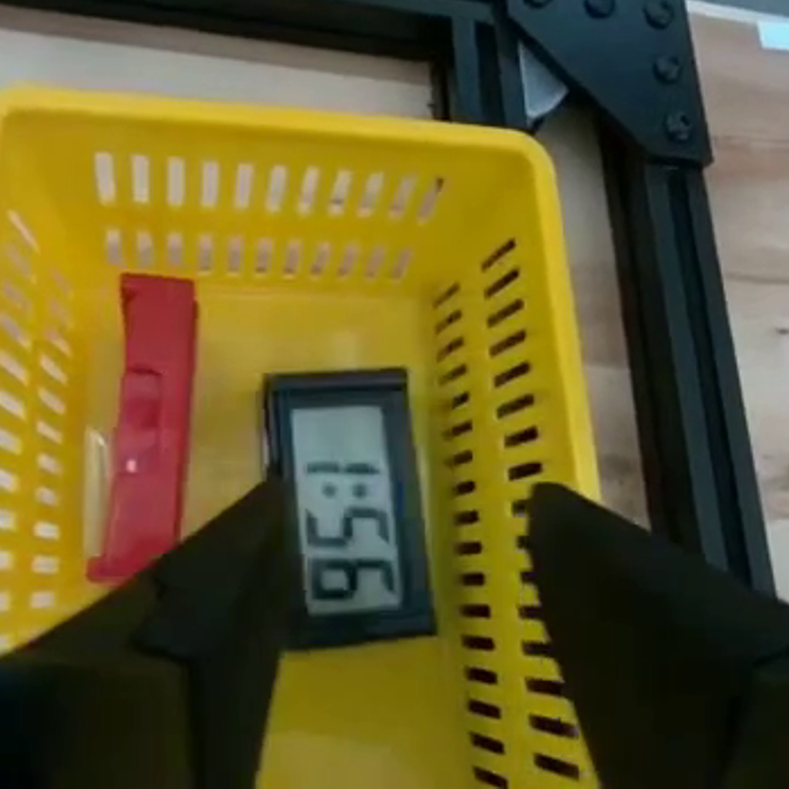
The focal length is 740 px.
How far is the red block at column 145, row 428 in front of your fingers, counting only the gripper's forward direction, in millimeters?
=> Still 32mm.
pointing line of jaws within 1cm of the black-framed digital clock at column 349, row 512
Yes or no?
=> No.
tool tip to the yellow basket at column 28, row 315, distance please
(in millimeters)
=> The gap is 88mm.
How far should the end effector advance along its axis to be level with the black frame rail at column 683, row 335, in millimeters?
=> 95mm from the fingertips.
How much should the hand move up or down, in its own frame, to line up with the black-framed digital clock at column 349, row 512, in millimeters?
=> You'd move 24mm down.
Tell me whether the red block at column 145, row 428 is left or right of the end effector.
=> Confirmed: left.
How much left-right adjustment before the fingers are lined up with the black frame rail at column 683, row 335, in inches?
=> Around 3.2in right.
